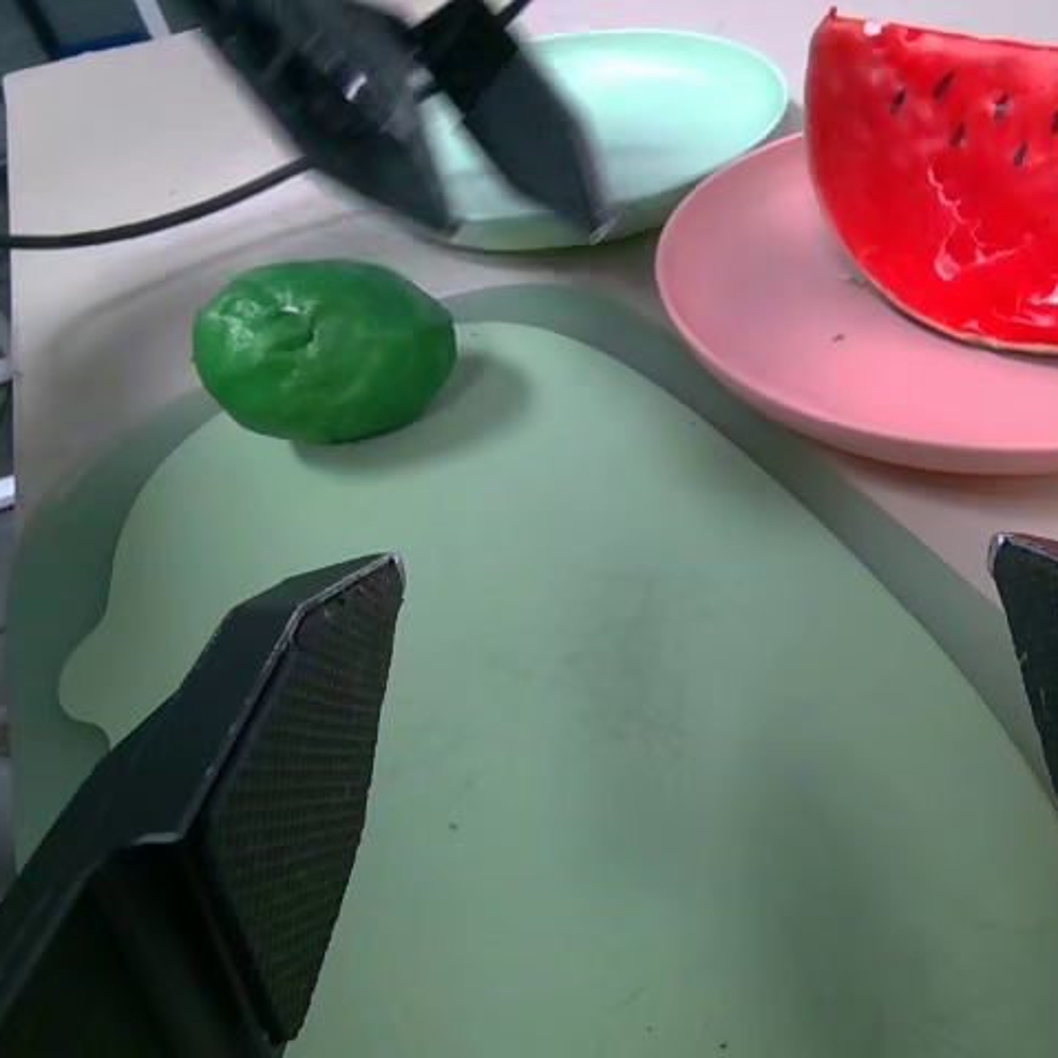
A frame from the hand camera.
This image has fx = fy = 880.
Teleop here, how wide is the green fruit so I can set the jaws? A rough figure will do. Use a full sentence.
The width across the green fruit works out to 5 centimetres.

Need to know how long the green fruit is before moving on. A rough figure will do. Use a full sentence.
The physical length of the green fruit comes to roughly 7 centimetres.

